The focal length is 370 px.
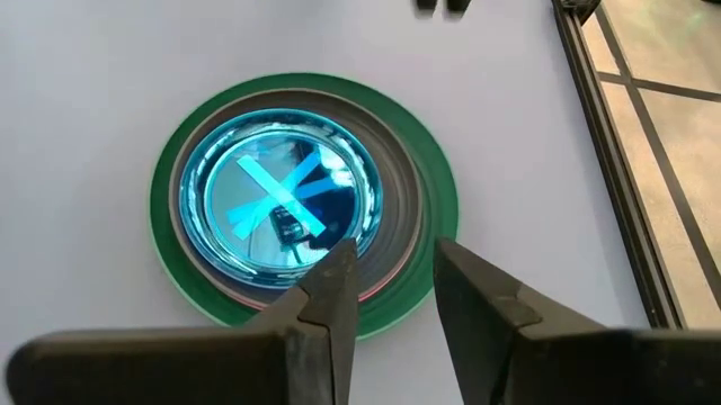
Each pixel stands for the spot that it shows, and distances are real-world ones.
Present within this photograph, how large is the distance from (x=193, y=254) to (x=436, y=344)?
0.204m

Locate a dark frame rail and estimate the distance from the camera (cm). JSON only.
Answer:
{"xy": [615, 169], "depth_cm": 41.6}

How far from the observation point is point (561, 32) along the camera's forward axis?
0.535 m

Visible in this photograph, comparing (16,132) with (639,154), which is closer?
(16,132)

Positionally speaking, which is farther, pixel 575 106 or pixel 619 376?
pixel 575 106

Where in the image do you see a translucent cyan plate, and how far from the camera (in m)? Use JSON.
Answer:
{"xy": [276, 203], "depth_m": 0.307}

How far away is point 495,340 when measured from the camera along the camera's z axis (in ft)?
0.224

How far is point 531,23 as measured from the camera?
21.52 inches

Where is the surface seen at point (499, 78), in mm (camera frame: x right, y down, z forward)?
(184, -162, 472)

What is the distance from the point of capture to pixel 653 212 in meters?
1.490

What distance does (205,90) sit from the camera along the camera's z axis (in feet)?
1.251

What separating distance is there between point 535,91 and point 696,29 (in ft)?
9.062

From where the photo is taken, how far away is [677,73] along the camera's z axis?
6.595 ft

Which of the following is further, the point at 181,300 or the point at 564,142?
the point at 564,142

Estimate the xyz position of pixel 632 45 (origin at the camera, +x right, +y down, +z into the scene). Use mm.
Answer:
(1574, -899, 2070)

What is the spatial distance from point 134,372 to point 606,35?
2.680 meters

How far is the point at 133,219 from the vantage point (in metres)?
0.305

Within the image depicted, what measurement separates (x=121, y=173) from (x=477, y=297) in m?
0.344

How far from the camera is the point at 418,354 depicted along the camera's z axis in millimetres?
293
